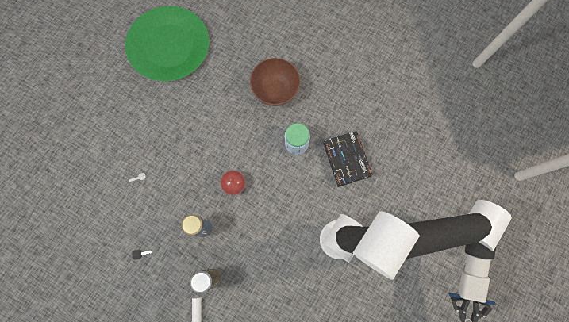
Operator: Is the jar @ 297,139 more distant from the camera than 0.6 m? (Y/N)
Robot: Y.
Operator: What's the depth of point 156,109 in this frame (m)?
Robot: 1.189 m.
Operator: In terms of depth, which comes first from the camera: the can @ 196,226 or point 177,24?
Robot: The can @ 196,226.
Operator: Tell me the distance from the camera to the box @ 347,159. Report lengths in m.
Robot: 1.108 m.
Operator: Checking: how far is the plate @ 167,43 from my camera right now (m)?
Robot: 1.237 m.
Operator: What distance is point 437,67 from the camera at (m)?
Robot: 1.210 m.
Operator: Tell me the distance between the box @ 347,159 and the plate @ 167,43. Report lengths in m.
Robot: 0.681 m.
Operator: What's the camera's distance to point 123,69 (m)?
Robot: 1.222 m.
